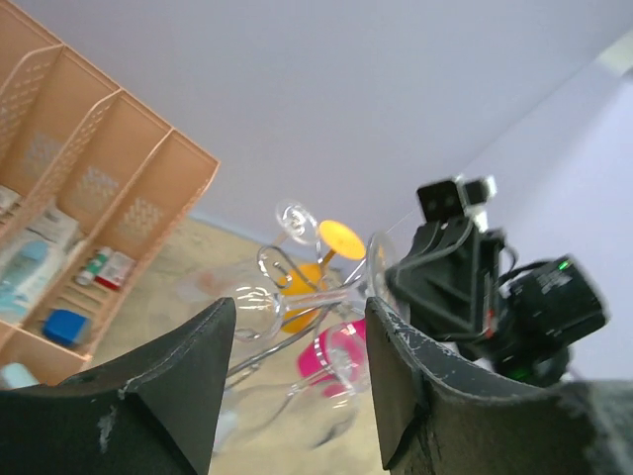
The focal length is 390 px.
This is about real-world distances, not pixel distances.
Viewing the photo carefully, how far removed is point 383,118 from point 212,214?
475 mm

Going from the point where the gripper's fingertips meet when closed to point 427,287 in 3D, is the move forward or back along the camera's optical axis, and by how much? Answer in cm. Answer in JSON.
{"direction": "forward", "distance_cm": 11.6}

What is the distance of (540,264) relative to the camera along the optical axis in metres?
0.359

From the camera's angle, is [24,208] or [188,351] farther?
[24,208]

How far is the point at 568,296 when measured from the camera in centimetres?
33.0

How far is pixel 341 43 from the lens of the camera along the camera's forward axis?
0.736m

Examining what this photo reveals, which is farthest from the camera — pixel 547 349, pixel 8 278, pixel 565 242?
pixel 565 242

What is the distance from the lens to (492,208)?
103.6 cm

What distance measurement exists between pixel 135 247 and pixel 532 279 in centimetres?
60.4

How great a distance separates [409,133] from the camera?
0.965m

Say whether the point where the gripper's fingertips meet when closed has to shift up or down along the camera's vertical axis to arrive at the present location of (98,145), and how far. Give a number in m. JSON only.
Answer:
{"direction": "up", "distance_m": 0.164}

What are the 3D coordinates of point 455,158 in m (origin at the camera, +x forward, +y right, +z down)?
(1.089, 0.381, -0.233)

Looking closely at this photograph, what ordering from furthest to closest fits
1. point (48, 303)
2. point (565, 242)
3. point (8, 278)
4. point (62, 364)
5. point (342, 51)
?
1. point (565, 242)
2. point (342, 51)
3. point (48, 303)
4. point (8, 278)
5. point (62, 364)

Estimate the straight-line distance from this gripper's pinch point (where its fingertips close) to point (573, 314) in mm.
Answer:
295

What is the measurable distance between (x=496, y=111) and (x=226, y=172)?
2.328ft

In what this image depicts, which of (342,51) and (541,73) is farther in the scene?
(541,73)

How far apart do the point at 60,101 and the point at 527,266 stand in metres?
0.618

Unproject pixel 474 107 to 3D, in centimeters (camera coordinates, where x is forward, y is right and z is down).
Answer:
(96.6, 38.6, -33.7)

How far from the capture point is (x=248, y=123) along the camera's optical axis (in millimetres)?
804

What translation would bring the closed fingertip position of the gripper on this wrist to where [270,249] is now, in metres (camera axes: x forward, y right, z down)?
(0.262, -0.046, -0.015)

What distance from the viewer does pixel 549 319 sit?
33.7 centimetres

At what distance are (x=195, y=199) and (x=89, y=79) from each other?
20.9cm

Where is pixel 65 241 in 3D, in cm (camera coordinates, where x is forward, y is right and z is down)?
(58.7, -39.5, 0.2)

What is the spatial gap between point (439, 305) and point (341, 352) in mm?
141

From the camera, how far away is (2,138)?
507 millimetres

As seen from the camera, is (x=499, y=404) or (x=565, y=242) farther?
(x=565, y=242)

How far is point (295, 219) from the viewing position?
0.480 meters
